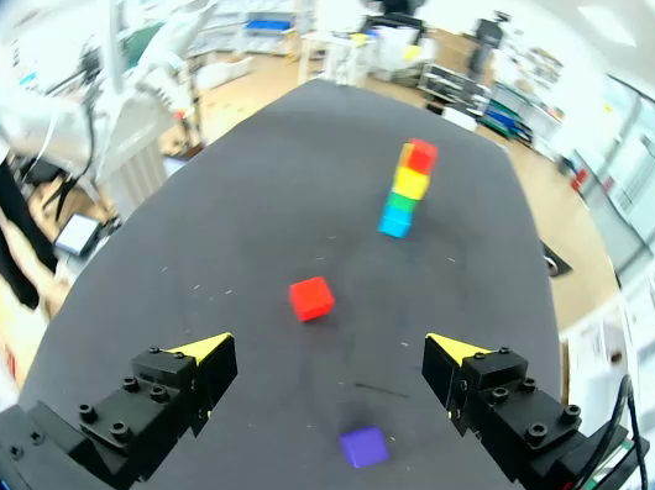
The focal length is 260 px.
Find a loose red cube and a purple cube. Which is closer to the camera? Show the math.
Loose red cube: at (312, 298), depth ≈ 24.1 cm
Purple cube: at (363, 446), depth ≈ 16.5 cm
Compare the depths: 16.5 < 24.1
Closer to the camera: purple cube
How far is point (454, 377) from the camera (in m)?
0.075
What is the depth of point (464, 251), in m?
0.363
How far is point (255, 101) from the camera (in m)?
2.313
